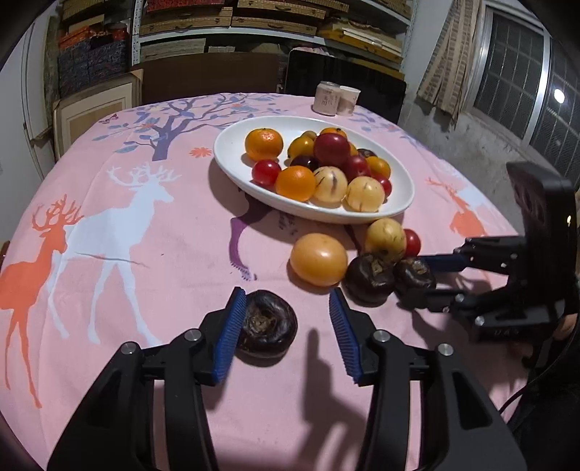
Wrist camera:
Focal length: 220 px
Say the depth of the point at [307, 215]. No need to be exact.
19cm.
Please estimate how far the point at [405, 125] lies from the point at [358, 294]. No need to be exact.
193cm.
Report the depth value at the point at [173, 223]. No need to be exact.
19cm.
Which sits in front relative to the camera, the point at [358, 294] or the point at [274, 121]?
The point at [358, 294].
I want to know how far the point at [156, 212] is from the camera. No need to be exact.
19cm.
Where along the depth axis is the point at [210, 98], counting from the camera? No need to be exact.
50cm.
